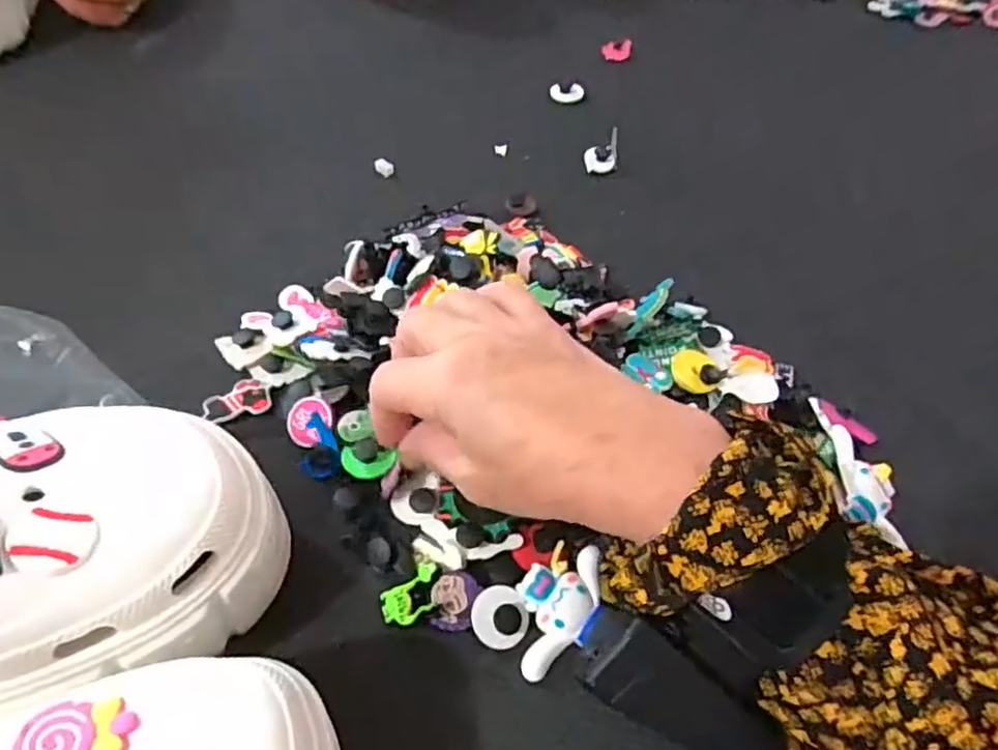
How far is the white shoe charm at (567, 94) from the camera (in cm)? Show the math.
Opposite edges: (549, 95), (585, 92)
Real size ≈ 2.8 cm
Apparent size = sqrt((585 - 549)^2 + (95 - 92)^2) = 36 px
Focal length ≈ 690 px
Distance = focal length * real size / apparent size = 690 * 2.8 / 36 = 53.7 cm
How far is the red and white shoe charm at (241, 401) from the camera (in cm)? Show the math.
Opposite edges: (201, 409), (271, 392)
Real size ≈ 3.6 cm
Apparent size = sqrt((271 - 201)^2 + (409 - 392)^2) = 72 px
Distance = focal length * real size / apparent size = 690 * 3.6 / 72 = 34.5 cm
